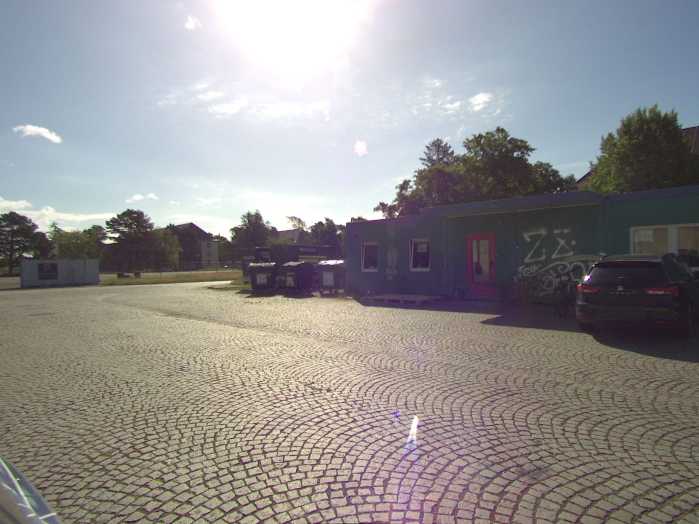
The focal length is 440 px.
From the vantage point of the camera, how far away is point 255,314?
13.6 metres

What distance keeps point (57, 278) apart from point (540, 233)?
4465 cm

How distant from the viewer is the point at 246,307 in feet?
52.0

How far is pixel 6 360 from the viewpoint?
7.35 metres

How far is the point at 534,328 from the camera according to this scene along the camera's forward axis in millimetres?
8814

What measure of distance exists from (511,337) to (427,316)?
10.9 ft

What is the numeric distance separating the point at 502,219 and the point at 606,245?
9.98ft

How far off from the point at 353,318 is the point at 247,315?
3.70 m

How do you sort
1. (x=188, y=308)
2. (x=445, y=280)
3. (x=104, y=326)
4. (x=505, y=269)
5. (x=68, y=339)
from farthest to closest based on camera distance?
(x=188, y=308)
(x=445, y=280)
(x=505, y=269)
(x=104, y=326)
(x=68, y=339)

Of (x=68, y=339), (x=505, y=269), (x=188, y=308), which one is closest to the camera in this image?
(x=68, y=339)

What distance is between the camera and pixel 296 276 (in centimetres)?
1968

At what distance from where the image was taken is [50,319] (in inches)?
513

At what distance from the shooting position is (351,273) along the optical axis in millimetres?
18210

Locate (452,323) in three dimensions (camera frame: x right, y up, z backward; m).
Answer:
(2.37, -1.36, -9.92)

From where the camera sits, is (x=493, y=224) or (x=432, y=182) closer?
(x=493, y=224)

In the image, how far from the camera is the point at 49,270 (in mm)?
41810

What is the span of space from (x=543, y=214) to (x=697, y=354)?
717 centimetres

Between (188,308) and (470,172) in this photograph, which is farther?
(470,172)

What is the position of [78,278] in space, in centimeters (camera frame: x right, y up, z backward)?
(-2659, -160, -4343)

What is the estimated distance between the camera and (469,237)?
14.5 metres

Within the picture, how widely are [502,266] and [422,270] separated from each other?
3091 mm

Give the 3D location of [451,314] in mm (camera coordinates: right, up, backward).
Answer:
(2723, -1353, -11536)
